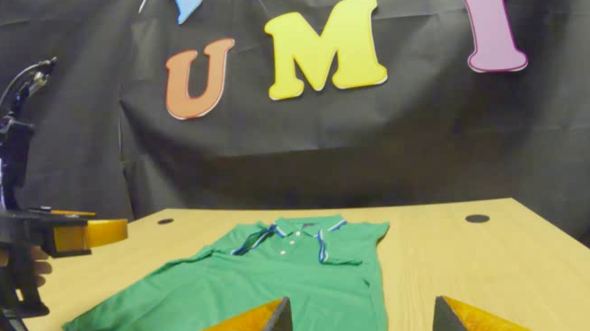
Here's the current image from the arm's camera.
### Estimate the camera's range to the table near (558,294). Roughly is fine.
Approximately 20 centimetres

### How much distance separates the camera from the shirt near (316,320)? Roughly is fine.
Approximately 30 centimetres

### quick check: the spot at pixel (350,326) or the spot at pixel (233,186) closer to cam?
The spot at pixel (350,326)

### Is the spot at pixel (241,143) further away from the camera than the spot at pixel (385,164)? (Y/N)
Y

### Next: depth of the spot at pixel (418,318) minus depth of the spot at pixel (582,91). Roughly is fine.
Approximately -16 centimetres

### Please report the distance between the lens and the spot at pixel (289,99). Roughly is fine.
Approximately 80 centimetres

